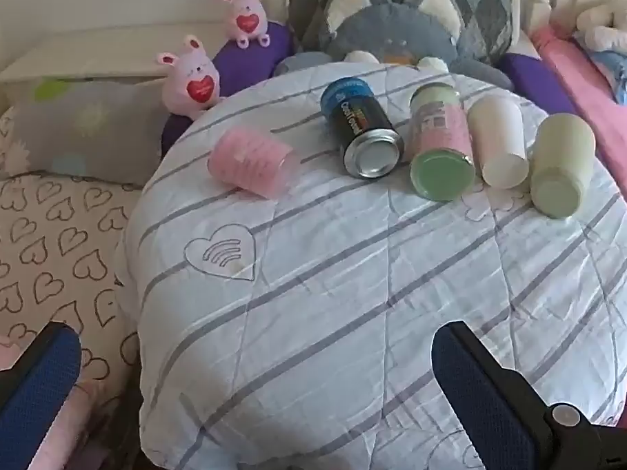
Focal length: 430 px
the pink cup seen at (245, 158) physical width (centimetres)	8
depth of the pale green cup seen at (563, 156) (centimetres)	34
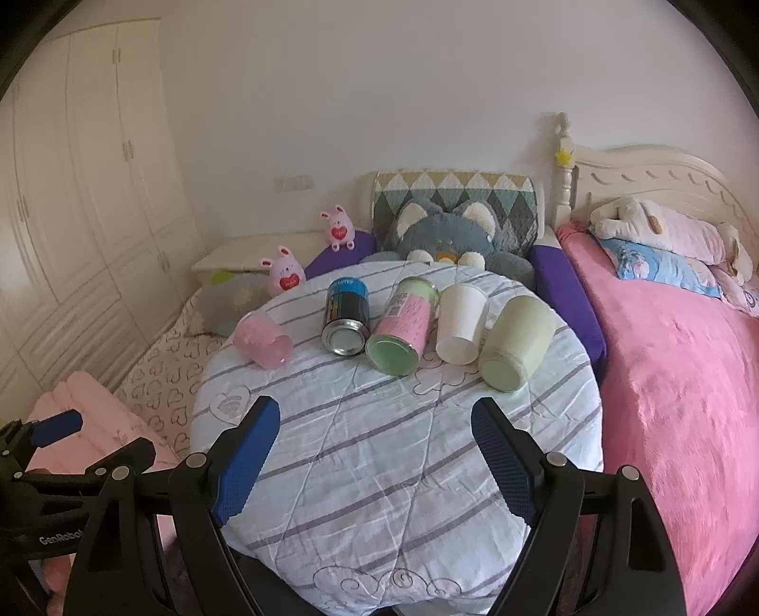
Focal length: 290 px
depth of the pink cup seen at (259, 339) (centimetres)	36
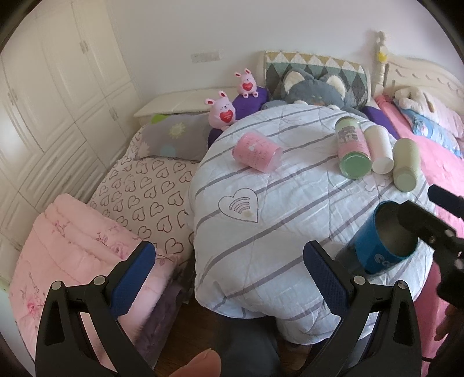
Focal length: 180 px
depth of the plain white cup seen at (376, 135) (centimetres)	26
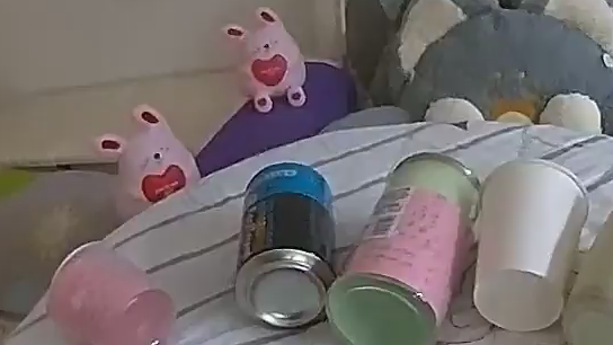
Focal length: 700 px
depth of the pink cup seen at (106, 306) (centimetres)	41
